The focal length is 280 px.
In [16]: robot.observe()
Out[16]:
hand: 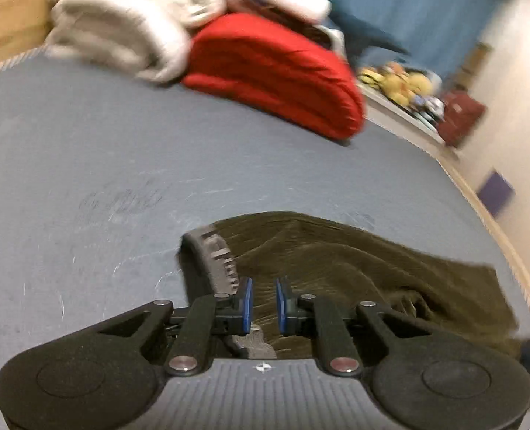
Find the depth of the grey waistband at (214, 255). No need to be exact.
250 millimeters.
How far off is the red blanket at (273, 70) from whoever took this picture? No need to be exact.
623 millimeters.
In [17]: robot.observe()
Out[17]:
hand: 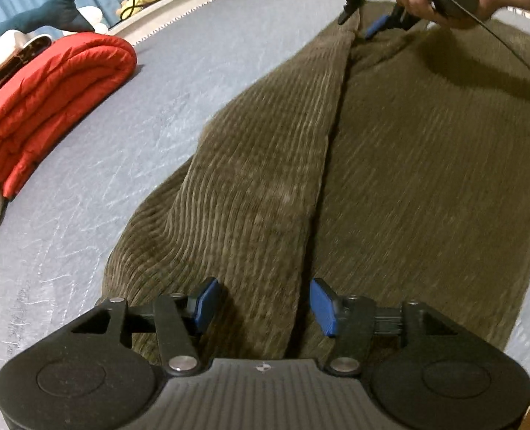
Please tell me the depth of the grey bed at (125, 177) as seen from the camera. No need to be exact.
311 millimeters.
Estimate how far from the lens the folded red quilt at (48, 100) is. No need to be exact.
464 millimeters.
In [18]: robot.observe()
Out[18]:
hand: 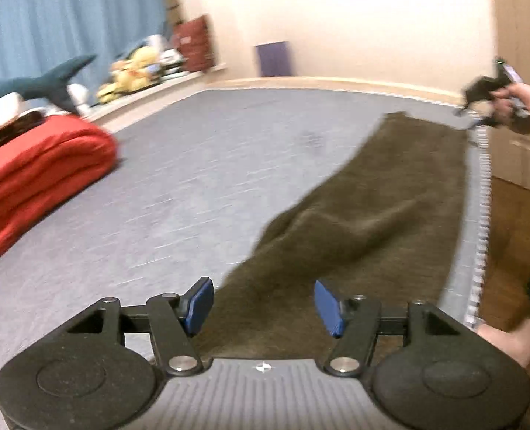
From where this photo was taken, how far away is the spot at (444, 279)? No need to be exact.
256 millimeters.
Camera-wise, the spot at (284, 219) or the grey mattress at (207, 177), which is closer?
The spot at (284, 219).
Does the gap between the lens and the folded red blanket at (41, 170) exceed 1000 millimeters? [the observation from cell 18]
No.
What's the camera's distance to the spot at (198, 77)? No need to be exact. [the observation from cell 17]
420 millimeters.
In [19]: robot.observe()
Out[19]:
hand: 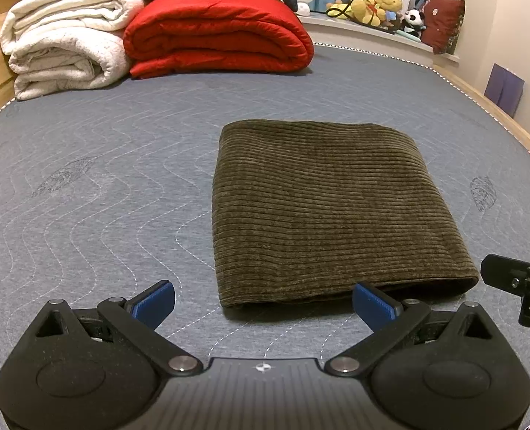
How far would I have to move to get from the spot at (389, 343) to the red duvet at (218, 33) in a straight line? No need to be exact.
744 millimeters.
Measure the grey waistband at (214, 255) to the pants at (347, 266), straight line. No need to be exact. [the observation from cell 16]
196 millimeters.
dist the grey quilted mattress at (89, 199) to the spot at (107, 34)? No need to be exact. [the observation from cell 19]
611 millimeters.
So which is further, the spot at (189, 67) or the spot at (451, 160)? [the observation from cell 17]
The spot at (189, 67).
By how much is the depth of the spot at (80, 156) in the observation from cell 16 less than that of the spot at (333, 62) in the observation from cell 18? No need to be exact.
901 millimeters.
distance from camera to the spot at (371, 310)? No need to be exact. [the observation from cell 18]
89 millimeters.
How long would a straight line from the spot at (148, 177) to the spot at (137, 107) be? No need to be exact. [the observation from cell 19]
275 millimeters.
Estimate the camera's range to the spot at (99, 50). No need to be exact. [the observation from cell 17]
486 millimeters.
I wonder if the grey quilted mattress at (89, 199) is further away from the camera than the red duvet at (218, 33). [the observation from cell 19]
No.
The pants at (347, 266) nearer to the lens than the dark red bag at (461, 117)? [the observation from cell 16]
Yes.
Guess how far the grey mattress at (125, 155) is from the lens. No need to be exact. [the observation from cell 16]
390 millimeters.
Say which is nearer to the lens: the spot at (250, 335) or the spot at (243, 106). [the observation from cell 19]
The spot at (250, 335).
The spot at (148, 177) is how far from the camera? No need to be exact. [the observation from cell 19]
347 millimeters.
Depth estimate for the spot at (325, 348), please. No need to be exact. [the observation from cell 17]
130 millimeters.
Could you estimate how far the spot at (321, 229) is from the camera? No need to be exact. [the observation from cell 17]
169 millimeters.
